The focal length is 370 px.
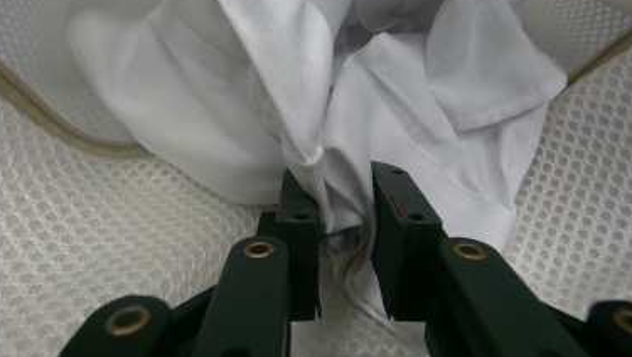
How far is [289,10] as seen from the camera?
8.0 centimetres

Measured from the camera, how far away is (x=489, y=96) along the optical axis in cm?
13.3

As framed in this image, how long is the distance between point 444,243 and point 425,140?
0.200 ft

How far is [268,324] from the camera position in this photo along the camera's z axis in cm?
5.2

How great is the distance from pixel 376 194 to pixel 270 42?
1.69 inches

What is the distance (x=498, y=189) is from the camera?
12.7 centimetres

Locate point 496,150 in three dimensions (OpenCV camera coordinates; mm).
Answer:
(65, -10, 134)

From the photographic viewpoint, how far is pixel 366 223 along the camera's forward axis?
0.092 metres

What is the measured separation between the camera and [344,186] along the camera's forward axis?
0.090 meters

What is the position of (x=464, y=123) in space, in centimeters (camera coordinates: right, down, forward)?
(5.3, -2.0, 13.2)

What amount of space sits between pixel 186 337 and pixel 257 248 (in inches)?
0.76

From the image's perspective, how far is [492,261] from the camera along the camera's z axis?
0.213 ft

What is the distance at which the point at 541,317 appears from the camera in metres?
0.052

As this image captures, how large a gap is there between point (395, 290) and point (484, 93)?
0.295 ft

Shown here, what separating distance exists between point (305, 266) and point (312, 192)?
0.72 inches

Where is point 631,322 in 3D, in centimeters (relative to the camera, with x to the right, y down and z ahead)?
(4.7, 2.2, 5.6)

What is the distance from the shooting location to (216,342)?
4.8 centimetres

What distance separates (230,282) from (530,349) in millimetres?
44
